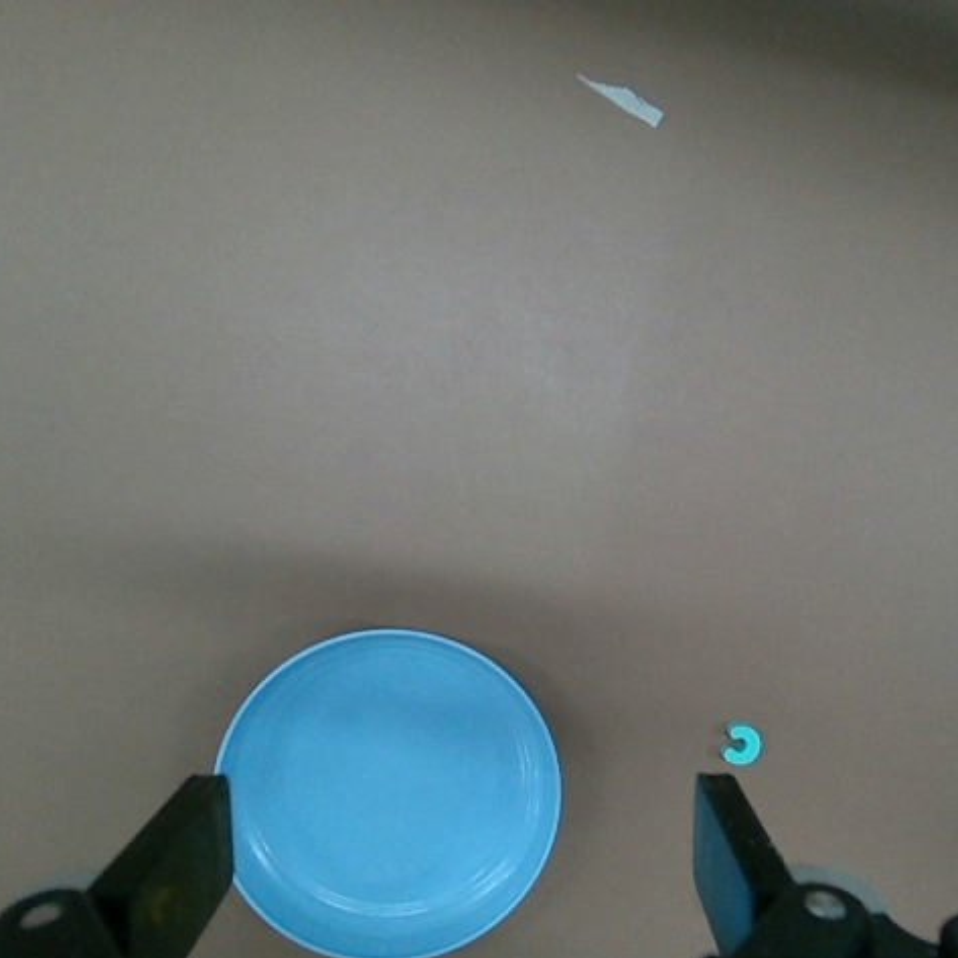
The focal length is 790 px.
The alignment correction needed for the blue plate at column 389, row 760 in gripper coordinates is 65 millimetres left and 123 millimetres down.
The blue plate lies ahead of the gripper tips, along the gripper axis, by 294 millimetres.
